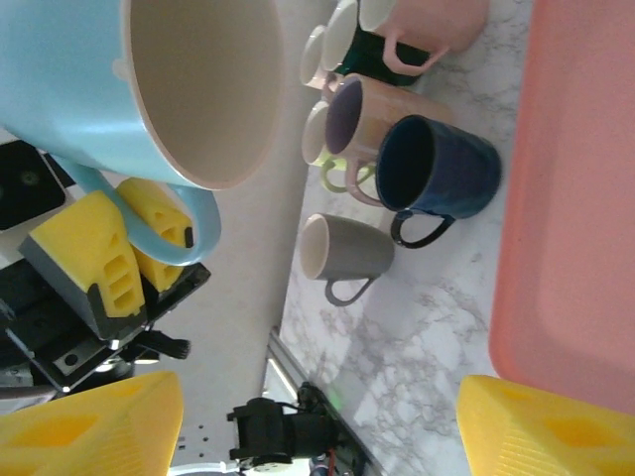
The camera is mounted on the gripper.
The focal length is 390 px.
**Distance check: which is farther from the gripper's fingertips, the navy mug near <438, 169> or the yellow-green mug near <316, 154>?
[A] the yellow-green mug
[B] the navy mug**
A

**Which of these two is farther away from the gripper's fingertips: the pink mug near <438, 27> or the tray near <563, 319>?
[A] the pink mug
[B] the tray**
A

